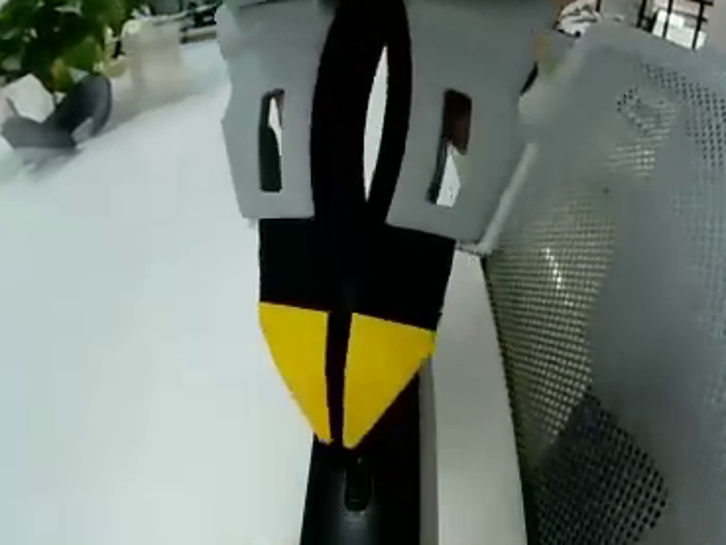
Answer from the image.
The estimated distance from the worktop seen at x=67, y=412 to the remote seen at x=353, y=520 is 14.4 centimetres.
The remote seen at x=353, y=520 is at a depth of 11.2 centimetres.
Between the surface at x=138, y=105 and the worktop seen at x=67, y=412, the object deeper in the scene is the surface at x=138, y=105.
The surface at x=498, y=412 lies at roughly 15.5 centimetres from the camera.
